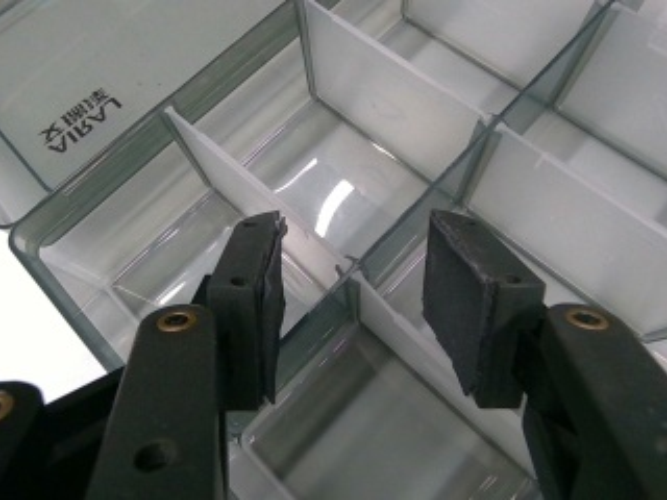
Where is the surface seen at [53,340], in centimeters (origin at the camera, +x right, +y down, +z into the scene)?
(-8.6, 2.8, 13.5)

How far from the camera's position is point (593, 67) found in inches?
5.09

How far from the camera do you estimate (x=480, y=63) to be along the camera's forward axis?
6.27 inches

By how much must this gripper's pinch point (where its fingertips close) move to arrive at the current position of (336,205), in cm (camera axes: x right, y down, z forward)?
(-0.7, -2.1, 3.2)

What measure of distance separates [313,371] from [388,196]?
59mm

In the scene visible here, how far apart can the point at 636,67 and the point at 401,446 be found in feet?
0.388

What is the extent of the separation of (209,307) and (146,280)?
3.32 inches

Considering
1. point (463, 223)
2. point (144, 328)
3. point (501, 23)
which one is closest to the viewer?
point (144, 328)

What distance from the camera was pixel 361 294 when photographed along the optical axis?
0.099 metres

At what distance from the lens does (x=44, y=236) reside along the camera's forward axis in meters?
0.108

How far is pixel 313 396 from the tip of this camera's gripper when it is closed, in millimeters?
38

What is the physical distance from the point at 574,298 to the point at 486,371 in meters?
0.075

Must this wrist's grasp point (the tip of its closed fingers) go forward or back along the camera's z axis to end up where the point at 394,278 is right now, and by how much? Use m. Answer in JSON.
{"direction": "forward", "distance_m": 0.020}

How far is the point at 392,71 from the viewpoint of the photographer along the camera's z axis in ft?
0.379

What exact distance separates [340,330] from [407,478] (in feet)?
0.136

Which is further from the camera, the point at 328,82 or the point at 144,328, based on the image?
the point at 328,82

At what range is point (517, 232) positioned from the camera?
13.0 centimetres

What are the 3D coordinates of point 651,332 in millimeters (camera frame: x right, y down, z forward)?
(83, 22, 119)

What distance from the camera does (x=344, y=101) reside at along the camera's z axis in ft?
0.475

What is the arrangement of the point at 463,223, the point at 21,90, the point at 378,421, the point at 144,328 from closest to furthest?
the point at 144,328 → the point at 463,223 → the point at 378,421 → the point at 21,90

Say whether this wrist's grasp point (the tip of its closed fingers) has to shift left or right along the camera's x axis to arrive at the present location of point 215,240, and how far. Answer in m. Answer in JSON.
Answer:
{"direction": "left", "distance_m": 0.045}

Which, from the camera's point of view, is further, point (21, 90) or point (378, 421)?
point (21, 90)

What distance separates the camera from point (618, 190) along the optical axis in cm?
14.0

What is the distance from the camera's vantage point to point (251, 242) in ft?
0.253

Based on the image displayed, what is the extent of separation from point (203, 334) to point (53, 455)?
23 mm

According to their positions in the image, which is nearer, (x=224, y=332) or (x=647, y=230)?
(x=224, y=332)

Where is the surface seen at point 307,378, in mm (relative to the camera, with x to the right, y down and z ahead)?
(-7, 36, 125)
